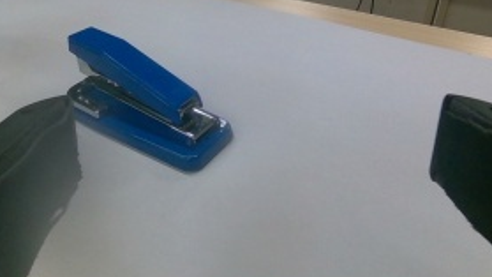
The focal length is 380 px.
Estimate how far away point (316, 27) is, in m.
0.422
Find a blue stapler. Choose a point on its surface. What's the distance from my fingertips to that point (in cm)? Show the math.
Where the fingertips would meet: pixel (250, 106), depth ≈ 11.2 cm
Blue stapler: pixel (136, 103), depth ≈ 26.9 cm
Ahead = object depth − fingertip depth = 26.9 − 11.2 = 15.7 cm
Right of the fingertips ≈ -6.7 cm
Down from the fingertips ≈ 0.7 cm
Distance = √(ahead² + right² + down²) = √(15.7² + (-6.7)² + 0.7²) = 17.1 cm
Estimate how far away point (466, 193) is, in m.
0.079
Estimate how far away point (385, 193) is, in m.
0.221
